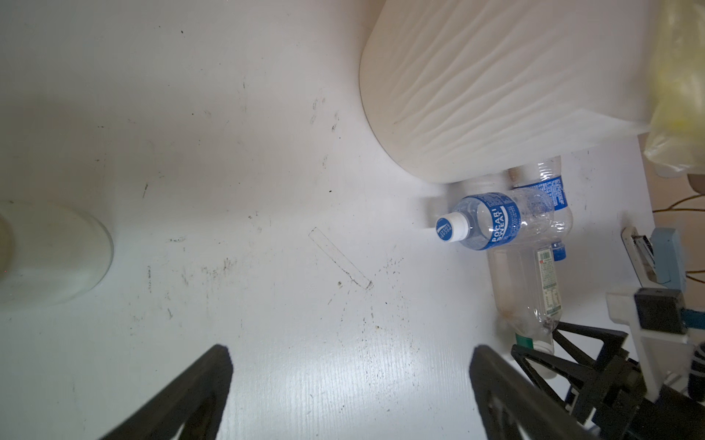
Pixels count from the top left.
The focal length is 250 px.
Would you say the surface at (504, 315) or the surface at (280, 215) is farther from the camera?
The surface at (504, 315)
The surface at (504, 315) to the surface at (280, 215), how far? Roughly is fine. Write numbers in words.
Thirty-two centimetres
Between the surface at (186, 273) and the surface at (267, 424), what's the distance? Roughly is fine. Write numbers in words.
Fourteen centimetres
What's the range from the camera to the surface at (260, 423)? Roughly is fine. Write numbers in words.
Twenty-one centimetres
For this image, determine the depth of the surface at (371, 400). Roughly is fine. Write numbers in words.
Twenty-five centimetres
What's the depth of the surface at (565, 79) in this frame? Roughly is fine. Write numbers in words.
Fourteen centimetres
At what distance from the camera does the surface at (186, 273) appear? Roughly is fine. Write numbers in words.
Twenty centimetres
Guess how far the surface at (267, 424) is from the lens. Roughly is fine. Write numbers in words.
Twenty-one centimetres
